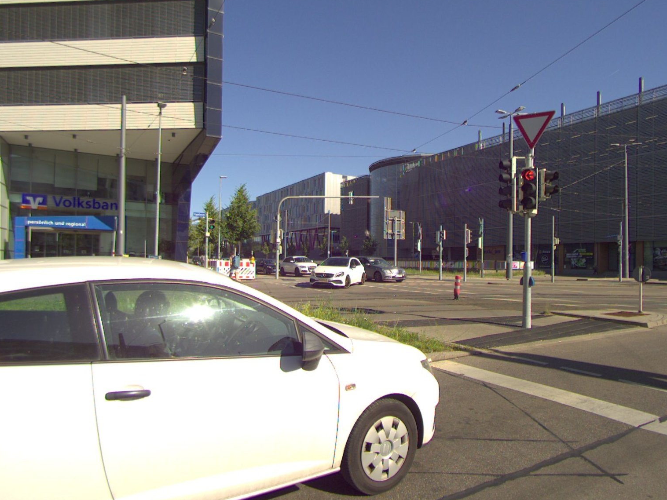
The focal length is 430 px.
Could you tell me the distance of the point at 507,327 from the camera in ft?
28.7

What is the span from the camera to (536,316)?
1014 centimetres

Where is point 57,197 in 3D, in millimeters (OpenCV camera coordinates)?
(-19172, -3477, 29395)

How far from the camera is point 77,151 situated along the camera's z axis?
30.1 meters

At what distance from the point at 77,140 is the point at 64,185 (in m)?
4.77

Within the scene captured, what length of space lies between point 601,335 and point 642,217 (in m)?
61.3

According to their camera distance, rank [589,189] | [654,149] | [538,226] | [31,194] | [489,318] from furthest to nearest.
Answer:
[538,226]
[589,189]
[654,149]
[31,194]
[489,318]

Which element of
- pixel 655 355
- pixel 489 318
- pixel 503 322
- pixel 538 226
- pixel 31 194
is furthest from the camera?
pixel 538 226

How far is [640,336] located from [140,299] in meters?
8.82

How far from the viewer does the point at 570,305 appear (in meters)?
12.7

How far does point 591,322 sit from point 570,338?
2.33m

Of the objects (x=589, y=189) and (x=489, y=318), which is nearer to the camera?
(x=489, y=318)

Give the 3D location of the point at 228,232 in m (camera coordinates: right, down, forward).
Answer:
(-8.66, -1.39, 35.17)

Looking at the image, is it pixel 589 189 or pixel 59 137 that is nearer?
pixel 59 137

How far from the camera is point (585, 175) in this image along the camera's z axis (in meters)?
64.3

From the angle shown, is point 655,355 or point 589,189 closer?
point 655,355

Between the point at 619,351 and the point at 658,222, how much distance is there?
62041 millimetres

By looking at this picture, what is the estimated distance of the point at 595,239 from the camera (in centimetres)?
6372

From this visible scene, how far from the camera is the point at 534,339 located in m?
7.62

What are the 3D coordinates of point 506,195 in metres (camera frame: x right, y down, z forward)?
(3.67, -1.11, 9.36)

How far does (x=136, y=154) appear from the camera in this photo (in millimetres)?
31692

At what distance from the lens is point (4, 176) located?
1093 inches

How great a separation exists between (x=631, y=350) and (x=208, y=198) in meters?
42.2
